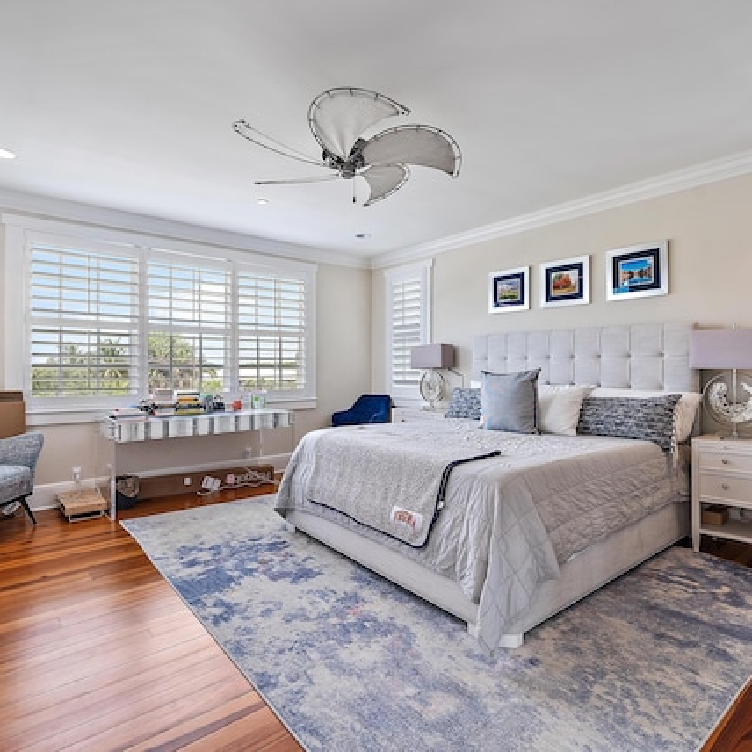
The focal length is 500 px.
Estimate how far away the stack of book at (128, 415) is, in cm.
414.6
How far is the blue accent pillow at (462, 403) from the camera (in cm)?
427.0
